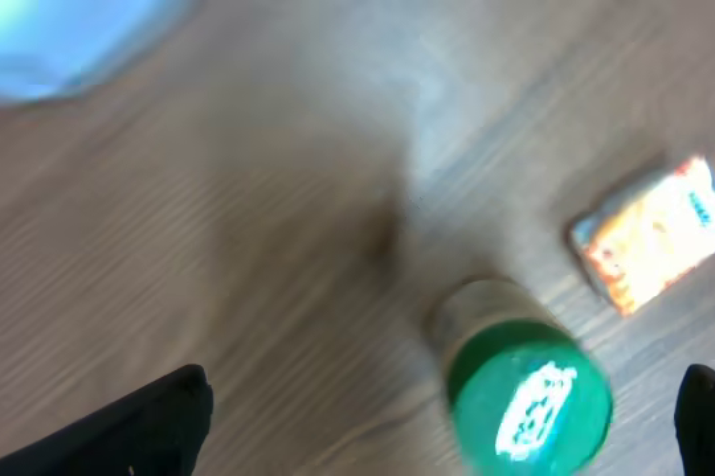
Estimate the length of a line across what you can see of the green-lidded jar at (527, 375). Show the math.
Physical size ≈ 5.6 cm
Edges: (448, 397), (589, 359)
Apparent size = √((589 - 448)² + (397 - 359)²) = 146 px
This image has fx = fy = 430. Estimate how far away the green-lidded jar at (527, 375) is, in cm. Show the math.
Distance = focal length × physical size / apparent size = 430 × 5.6 / 146 = 16.5 cm
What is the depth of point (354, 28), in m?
0.209
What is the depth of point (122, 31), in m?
0.194
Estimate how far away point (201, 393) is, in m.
0.094
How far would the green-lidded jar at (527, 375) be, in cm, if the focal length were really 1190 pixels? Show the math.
Distance = focal length × physical size / apparent size = 1190 × 5.6 / 146 = 45.6 cm
